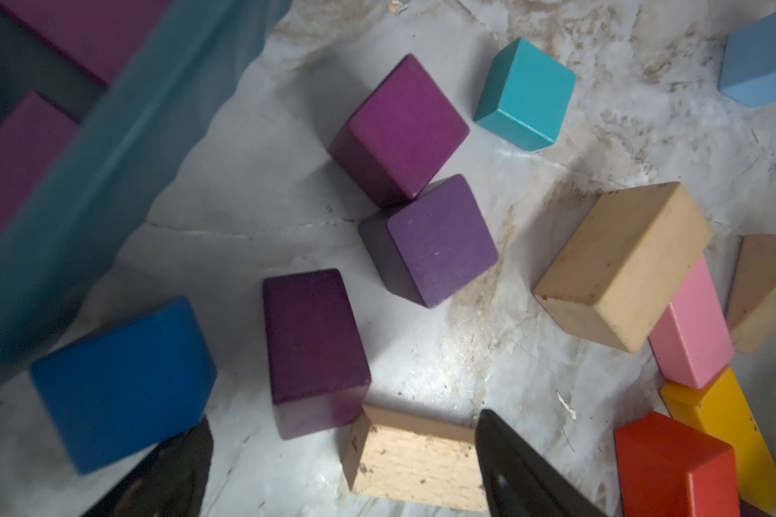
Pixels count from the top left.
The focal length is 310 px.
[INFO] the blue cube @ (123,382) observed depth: 7.7 centimeters
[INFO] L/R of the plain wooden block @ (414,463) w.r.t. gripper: right
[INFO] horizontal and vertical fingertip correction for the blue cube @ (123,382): 5.5 centimeters left and 2.6 centimeters up
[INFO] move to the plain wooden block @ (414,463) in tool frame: 2.6 centimeters right, 2.7 centimeters down and 0.5 centimeters forward
